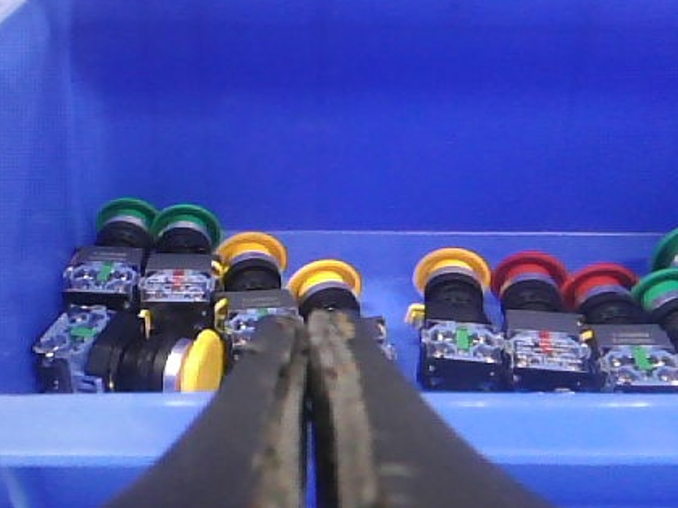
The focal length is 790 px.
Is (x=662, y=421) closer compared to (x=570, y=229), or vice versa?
(x=662, y=421)

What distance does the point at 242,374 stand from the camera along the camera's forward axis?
10.7 cm

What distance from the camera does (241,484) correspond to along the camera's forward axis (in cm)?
7.7

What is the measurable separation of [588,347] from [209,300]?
0.176 metres

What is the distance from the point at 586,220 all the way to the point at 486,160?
0.075m

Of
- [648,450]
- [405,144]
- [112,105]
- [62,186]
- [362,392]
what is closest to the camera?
[362,392]

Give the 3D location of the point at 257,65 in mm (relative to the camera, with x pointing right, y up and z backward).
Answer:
(-43, 101, -414)

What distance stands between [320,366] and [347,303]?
0.272 m

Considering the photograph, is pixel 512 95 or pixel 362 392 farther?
pixel 512 95

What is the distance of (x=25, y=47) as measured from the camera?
333mm

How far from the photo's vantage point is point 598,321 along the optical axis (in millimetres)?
382

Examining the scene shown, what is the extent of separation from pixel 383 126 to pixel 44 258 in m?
0.193

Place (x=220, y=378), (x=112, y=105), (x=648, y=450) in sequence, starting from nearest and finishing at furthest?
1. (x=648, y=450)
2. (x=220, y=378)
3. (x=112, y=105)

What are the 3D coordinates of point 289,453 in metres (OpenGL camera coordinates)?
(-0.005, -0.022, -0.088)

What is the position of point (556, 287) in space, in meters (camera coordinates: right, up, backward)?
(0.106, -0.016, -0.398)

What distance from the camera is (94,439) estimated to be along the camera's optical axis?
0.450 feet

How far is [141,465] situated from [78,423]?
0.046ft

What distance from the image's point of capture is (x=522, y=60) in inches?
16.74

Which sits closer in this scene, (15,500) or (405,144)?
(15,500)

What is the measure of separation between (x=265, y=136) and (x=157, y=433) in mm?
313

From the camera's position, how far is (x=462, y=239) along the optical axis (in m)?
0.476

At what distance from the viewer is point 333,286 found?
382 millimetres

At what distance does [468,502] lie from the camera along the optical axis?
0.241ft
